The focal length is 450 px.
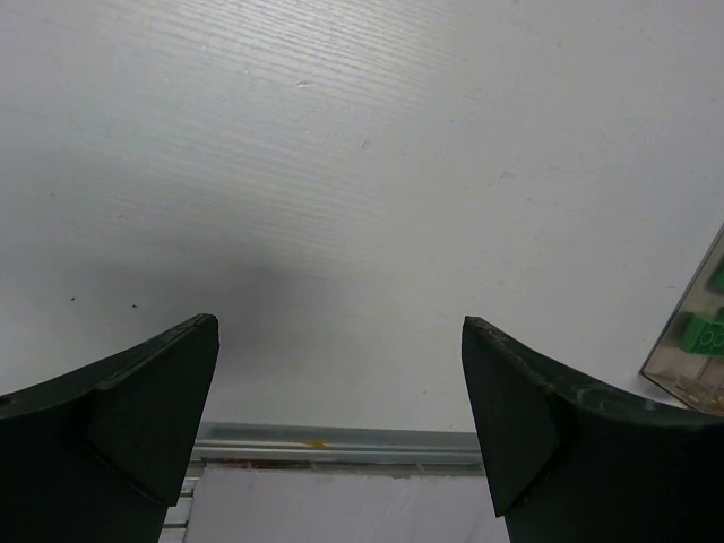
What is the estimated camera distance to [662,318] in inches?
15.25

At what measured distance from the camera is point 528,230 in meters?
0.317

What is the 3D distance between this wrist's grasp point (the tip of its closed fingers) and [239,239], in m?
0.137

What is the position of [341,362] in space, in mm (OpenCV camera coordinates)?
(-9, 61, 314)

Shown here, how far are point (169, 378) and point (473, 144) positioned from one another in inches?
9.37

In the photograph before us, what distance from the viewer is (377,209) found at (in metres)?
0.281

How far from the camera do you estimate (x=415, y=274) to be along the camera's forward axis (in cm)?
30.5

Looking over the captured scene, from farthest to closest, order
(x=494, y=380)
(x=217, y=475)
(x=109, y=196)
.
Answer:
(x=217, y=475) → (x=109, y=196) → (x=494, y=380)

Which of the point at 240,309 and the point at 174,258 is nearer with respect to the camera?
the point at 174,258

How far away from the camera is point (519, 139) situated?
291 mm

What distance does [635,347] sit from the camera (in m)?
0.391

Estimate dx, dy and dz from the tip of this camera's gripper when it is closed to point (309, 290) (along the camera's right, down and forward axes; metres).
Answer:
(-0.023, -0.007, 0.139)

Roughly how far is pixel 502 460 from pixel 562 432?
3.5 centimetres

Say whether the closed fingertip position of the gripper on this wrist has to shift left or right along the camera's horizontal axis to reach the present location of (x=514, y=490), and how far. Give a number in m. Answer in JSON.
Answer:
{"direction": "right", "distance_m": 0.042}

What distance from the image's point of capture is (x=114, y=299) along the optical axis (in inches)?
10.16

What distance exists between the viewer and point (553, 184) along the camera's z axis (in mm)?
310

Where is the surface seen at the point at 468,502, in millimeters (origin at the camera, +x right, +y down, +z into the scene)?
(104, 204, 396)

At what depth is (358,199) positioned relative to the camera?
0.276 metres

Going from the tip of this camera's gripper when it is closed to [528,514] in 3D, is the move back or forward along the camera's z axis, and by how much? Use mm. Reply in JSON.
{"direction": "back", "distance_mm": 58}

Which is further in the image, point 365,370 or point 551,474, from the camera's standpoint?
point 365,370

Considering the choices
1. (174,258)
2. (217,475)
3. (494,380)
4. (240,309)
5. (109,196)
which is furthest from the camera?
(217,475)

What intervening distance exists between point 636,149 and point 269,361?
0.986 ft

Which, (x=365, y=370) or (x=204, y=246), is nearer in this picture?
(x=204, y=246)

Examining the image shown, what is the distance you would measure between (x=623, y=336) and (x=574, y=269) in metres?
0.095

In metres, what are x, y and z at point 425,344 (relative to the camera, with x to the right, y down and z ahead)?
(0.054, 0.051, 0.329)

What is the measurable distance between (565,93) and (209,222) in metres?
0.240

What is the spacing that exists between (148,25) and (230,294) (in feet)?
0.490
